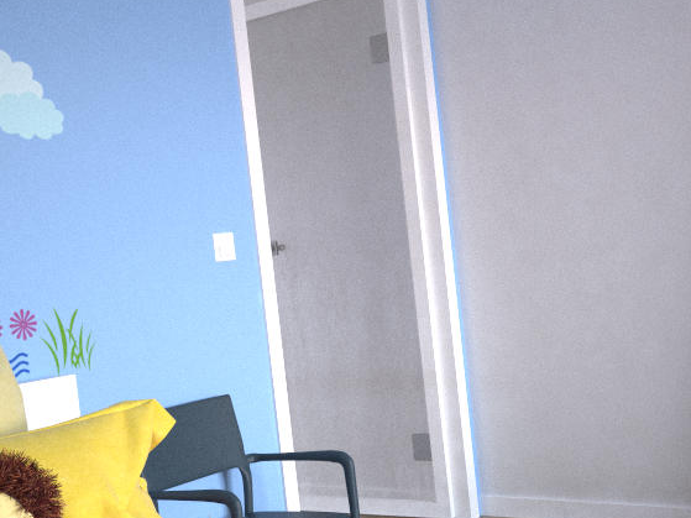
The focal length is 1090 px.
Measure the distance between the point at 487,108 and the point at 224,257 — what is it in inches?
51.4

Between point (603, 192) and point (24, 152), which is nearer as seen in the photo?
point (24, 152)

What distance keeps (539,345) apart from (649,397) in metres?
0.44

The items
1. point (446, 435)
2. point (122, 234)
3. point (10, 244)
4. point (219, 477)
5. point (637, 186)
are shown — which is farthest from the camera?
point (446, 435)

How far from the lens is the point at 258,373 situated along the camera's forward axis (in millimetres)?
3238

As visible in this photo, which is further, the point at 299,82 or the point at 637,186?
the point at 299,82

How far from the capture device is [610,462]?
3.76 m

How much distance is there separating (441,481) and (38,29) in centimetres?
223

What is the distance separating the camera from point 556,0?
378 centimetres

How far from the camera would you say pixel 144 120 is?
298 cm

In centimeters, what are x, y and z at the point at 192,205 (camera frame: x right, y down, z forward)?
(-43, -15, 309)

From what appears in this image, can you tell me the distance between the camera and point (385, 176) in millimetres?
4142

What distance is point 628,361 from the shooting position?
370cm

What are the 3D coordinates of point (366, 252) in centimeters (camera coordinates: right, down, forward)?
(8, -2, 421)

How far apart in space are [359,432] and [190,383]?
4.55 feet

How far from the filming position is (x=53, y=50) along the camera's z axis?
9.09 feet

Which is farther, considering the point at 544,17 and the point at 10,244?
the point at 544,17

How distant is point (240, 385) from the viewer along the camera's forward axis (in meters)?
3.17

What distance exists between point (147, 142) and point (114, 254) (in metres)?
0.33

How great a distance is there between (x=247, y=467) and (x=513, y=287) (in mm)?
1362

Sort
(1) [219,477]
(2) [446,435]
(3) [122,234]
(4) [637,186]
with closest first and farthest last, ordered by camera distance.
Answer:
(3) [122,234]
(1) [219,477]
(4) [637,186]
(2) [446,435]

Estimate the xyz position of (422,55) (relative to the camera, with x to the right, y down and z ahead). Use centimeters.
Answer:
(28, -74, 403)

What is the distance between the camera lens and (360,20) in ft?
13.7
